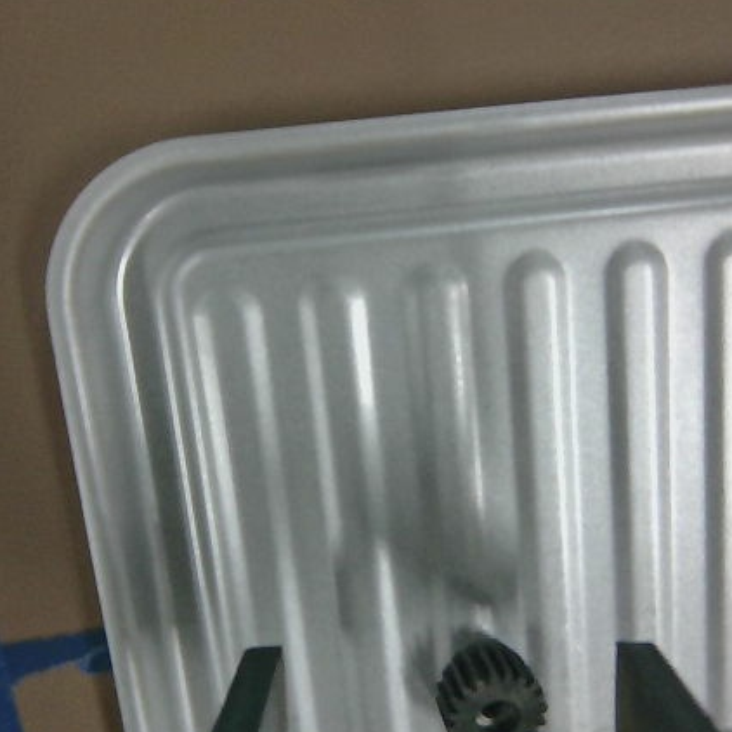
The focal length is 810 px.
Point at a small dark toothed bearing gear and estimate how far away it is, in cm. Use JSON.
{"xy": [491, 703], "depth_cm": 16.9}
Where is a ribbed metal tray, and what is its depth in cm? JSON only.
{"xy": [561, 379], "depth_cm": 16.6}
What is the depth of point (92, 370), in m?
0.156
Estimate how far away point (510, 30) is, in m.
0.152
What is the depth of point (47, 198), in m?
0.151
